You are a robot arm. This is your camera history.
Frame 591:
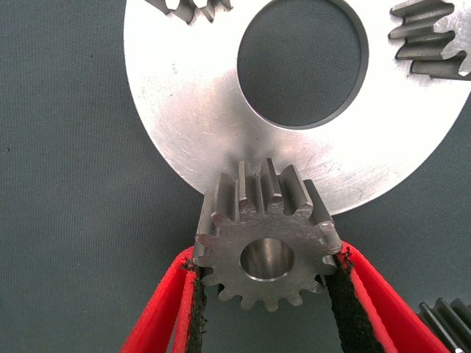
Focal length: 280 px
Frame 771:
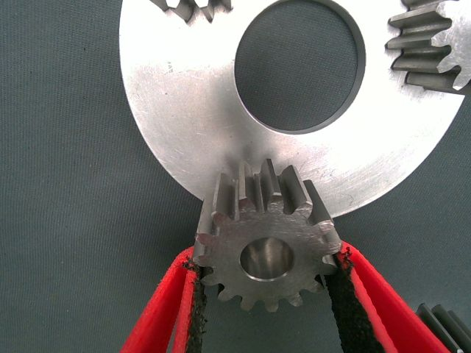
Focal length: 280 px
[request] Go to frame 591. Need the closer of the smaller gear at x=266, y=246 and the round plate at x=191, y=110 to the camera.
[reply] The smaller gear is closest.
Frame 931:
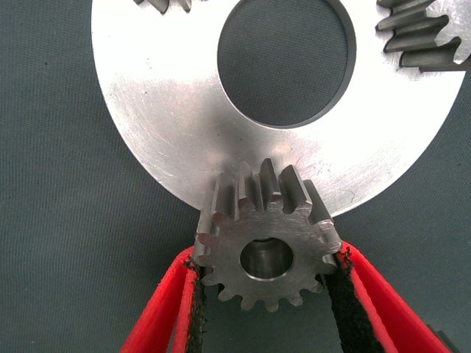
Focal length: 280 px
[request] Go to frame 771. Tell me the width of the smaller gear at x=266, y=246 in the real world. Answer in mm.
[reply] I'd say 38 millimetres.
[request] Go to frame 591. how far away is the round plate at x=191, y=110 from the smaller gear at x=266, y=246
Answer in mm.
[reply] Around 61 millimetres.
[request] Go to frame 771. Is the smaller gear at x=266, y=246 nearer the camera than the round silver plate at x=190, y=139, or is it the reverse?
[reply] The smaller gear.
